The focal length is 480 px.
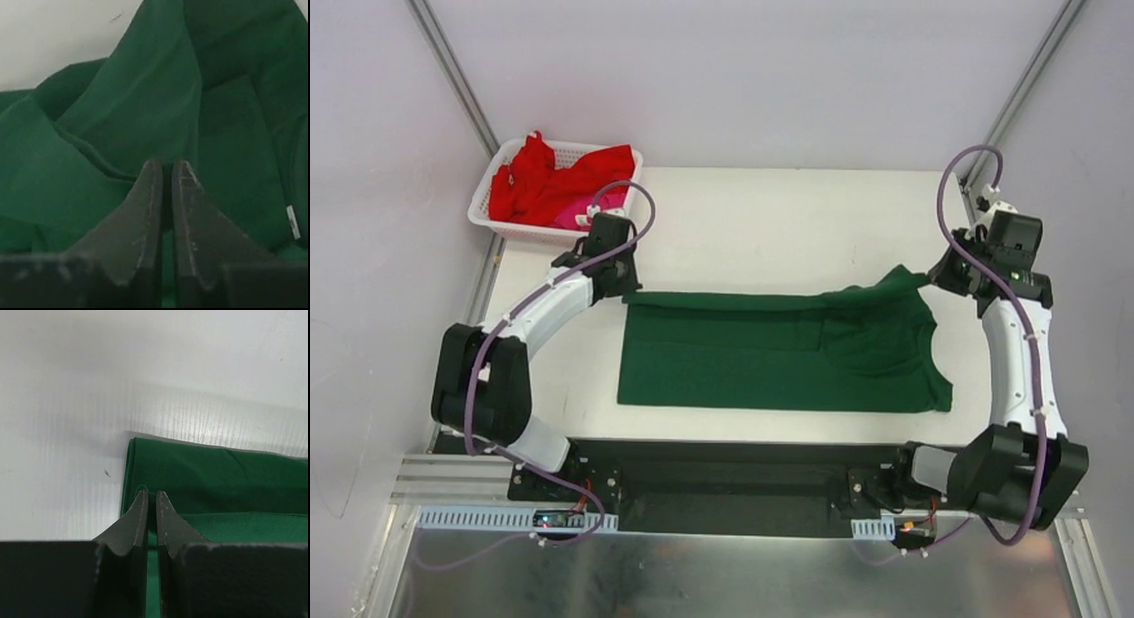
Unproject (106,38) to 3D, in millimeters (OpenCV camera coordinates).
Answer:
(-37, -91, 365)

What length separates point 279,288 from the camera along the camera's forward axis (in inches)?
1.26

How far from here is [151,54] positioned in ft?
0.952

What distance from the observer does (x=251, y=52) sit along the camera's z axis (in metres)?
0.314

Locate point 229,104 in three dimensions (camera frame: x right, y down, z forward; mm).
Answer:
(51, -34, 317)

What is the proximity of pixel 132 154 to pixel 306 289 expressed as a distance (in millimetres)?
262

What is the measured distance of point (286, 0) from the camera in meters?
0.305

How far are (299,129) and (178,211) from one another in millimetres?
226

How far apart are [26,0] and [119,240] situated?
34.2cm

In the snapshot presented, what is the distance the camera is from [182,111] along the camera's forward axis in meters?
0.285

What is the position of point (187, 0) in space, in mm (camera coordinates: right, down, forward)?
(22, -104, 313)

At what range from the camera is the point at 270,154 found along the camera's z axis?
1.039 ft

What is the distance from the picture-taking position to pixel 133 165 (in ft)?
0.958

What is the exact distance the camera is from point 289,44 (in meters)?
0.305

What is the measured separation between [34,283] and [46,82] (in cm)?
32.5

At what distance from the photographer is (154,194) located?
0.115m
